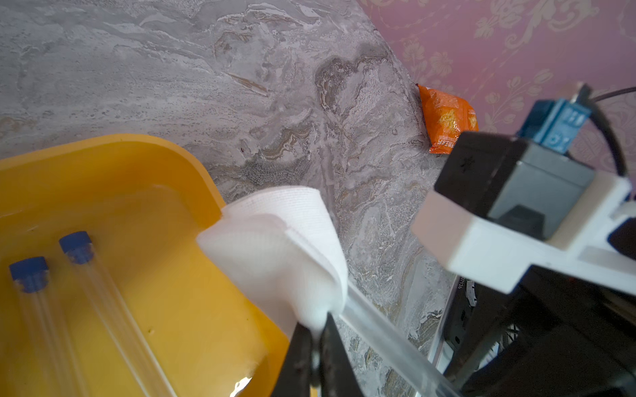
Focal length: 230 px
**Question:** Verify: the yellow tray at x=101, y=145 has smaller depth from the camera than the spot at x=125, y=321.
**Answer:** yes

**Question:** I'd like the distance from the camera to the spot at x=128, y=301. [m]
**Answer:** 0.18m

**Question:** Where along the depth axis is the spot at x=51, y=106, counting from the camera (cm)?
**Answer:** 19cm

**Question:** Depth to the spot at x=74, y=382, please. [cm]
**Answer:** 15cm

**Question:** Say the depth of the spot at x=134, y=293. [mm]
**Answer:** 180mm

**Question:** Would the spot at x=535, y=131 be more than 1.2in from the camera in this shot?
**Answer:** yes

